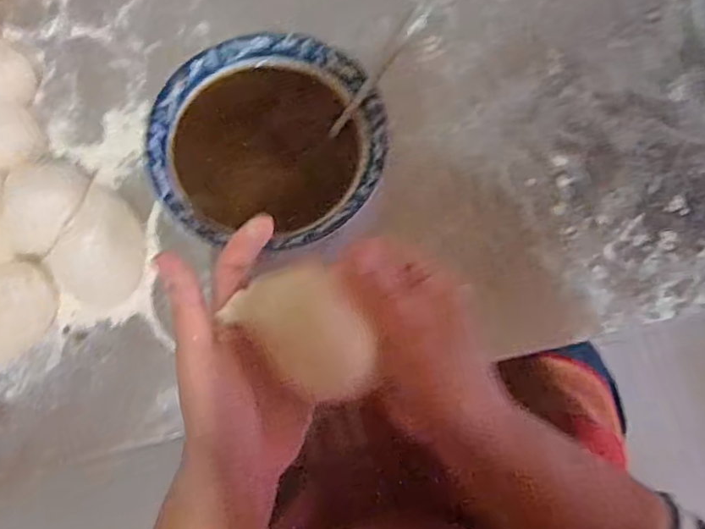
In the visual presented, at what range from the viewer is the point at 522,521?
1.191 feet

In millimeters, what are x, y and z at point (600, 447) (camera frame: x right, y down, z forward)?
(232, 174, 603)

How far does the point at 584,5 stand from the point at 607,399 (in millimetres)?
375

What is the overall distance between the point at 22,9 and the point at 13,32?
0.026m

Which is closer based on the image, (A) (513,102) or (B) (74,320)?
(B) (74,320)

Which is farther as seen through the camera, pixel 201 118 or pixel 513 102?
pixel 513 102

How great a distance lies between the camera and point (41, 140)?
48.2 cm

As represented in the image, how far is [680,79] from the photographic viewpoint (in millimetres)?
546

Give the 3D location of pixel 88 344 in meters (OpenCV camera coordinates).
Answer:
(-0.202, 0.061, 0.445)

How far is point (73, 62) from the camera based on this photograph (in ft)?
1.698

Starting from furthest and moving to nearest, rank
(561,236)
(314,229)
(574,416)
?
(574,416)
(561,236)
(314,229)

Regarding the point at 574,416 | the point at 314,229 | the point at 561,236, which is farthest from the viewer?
the point at 574,416

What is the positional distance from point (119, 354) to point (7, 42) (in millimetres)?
292

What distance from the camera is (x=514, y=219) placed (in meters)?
0.494

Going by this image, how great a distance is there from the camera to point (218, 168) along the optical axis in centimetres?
45.6

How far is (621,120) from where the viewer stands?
53.1 centimetres

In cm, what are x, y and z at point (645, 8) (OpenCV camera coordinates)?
(25.6, -22.6, 57.6)

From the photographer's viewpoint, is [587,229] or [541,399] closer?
[587,229]

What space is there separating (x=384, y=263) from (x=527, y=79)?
0.677 feet

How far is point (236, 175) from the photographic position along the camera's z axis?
1.503ft

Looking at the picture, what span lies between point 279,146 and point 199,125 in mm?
63

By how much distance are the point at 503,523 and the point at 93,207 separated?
35.2cm

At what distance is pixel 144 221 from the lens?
472 millimetres
